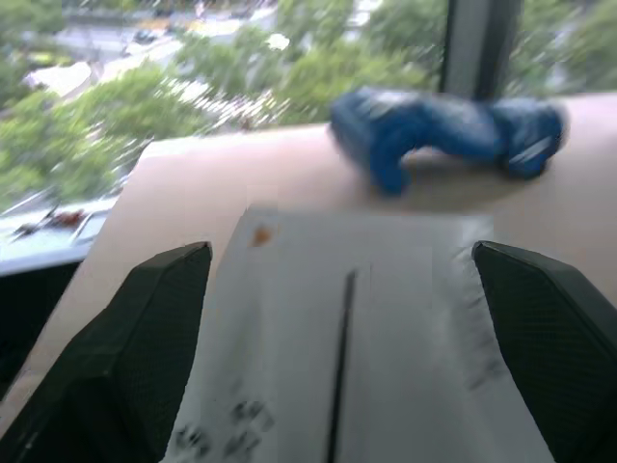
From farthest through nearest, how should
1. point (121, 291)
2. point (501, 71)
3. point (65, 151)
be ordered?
1. point (65, 151)
2. point (501, 71)
3. point (121, 291)

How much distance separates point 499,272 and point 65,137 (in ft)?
3.637

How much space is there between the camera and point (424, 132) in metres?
0.370

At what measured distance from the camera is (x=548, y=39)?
82.0cm

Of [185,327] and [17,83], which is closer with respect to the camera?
[185,327]

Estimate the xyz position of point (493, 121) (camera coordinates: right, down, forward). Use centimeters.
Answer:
(19.3, -11.7, 39.3)

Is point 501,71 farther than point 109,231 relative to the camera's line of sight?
Yes

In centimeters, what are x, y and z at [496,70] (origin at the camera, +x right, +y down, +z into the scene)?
(35.9, -31.1, 71.9)

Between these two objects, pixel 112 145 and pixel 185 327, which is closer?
pixel 185 327

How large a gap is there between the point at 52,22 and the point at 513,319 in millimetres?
1083

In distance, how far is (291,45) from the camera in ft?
2.921

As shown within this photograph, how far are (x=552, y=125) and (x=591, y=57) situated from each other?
0.662 meters

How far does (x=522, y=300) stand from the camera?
0.261 ft

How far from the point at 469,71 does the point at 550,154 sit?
43.5 cm

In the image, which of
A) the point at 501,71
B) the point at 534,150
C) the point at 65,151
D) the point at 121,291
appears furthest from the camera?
the point at 65,151

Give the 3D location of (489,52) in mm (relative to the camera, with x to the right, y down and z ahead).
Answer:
(342, -341, 708)

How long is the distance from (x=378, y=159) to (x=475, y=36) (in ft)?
1.724

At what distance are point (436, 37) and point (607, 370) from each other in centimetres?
97.9

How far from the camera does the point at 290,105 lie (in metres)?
0.971

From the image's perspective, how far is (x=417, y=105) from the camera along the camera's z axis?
357 millimetres

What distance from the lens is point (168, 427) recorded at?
0.071 m

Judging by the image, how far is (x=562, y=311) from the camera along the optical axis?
0.067m

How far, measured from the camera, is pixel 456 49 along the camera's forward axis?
785 millimetres
